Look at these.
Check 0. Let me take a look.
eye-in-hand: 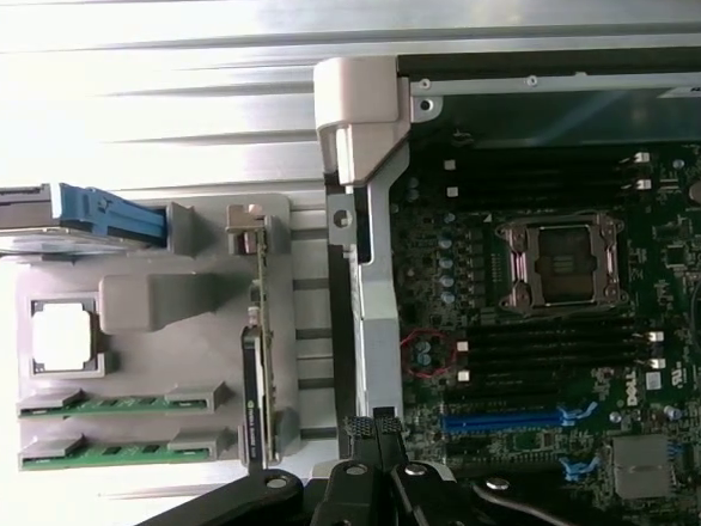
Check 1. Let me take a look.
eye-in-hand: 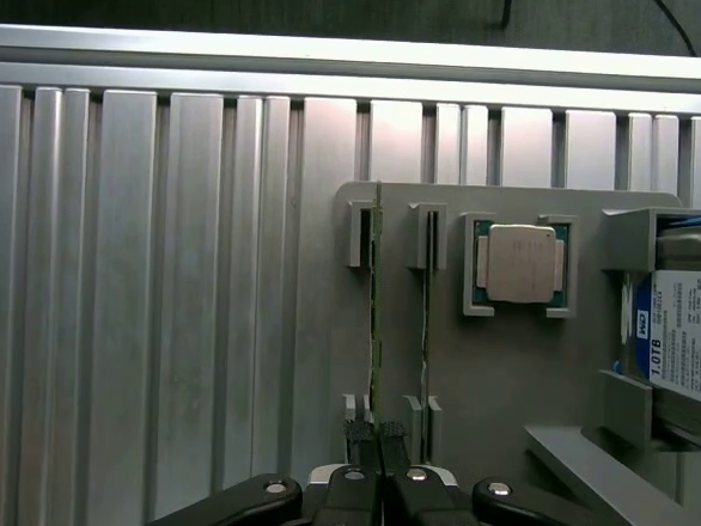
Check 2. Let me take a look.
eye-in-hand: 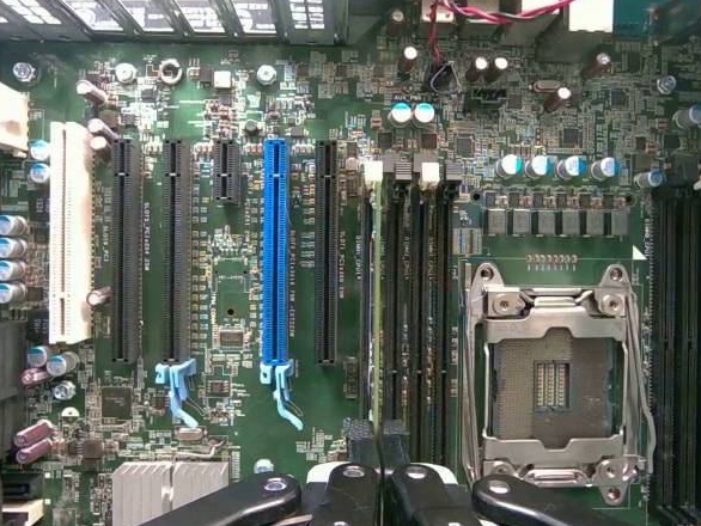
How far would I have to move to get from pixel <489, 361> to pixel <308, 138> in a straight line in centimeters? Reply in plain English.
Roughly 12.1 cm in a straight line.
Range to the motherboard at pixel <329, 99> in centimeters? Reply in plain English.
Estimated at 19.9 cm.
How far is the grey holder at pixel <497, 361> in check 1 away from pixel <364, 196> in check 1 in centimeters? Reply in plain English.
About 12.4 cm apart.
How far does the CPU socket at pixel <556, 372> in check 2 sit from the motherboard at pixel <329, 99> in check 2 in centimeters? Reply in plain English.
I get 15.1 cm.
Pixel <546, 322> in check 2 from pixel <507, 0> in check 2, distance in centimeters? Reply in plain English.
Straight line: 13.1 cm.
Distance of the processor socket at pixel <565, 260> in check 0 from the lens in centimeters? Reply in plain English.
The depth is 36.1 cm.
